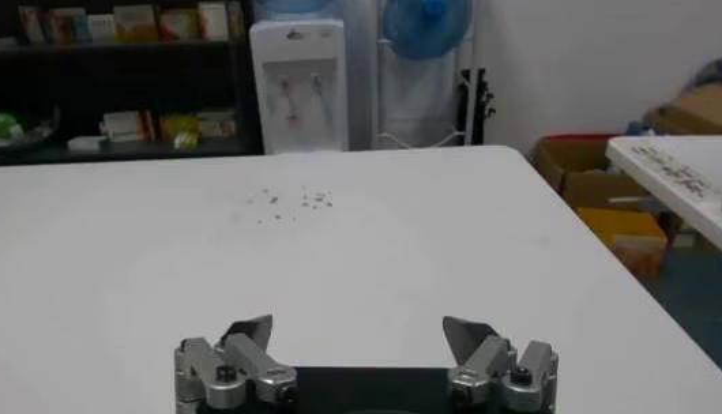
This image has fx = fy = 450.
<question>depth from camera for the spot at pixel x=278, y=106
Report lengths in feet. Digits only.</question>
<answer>4.9</answer>
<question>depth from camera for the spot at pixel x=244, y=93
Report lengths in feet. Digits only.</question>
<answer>5.6</answer>
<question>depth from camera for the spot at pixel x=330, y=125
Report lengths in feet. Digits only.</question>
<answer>5.1</answer>
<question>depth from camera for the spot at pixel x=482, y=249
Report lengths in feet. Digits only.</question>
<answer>1.4</answer>
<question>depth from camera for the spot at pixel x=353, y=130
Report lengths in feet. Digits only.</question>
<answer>6.3</answer>
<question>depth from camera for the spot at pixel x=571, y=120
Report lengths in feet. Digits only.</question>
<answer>6.4</answer>
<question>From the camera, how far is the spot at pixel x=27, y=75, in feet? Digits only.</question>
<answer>5.6</answer>
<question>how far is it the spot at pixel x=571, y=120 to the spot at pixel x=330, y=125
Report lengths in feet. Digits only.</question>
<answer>3.6</answer>
